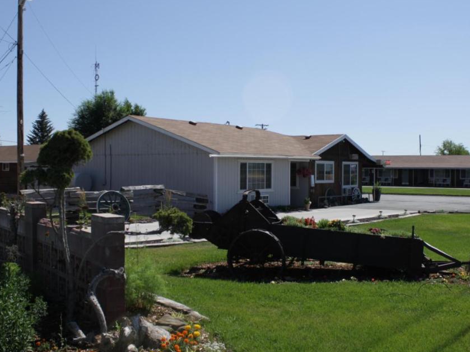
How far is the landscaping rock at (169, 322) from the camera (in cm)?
581.2
